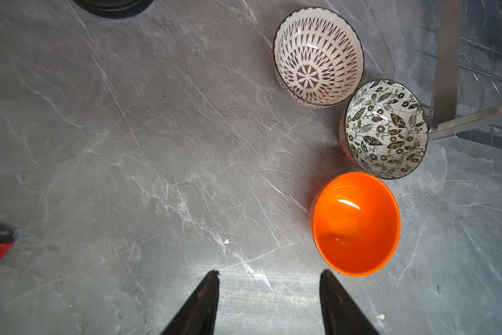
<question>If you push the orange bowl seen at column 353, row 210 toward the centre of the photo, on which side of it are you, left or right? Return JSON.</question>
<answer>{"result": "right"}</answer>
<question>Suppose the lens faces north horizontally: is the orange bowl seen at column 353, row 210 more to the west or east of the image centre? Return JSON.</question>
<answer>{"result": "east"}</answer>
